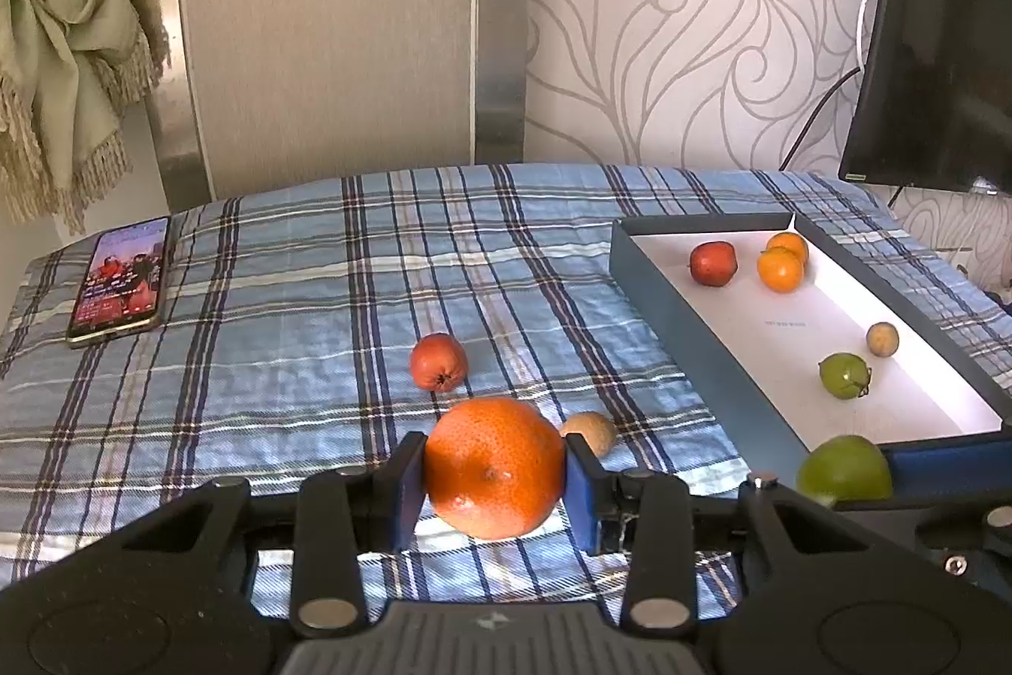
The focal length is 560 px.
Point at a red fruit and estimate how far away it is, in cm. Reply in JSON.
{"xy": [437, 361], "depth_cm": 28.6}
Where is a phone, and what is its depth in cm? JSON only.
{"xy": [118, 279], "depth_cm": 36.5}
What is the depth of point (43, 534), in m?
0.197
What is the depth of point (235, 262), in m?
0.397
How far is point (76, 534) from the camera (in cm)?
20.1
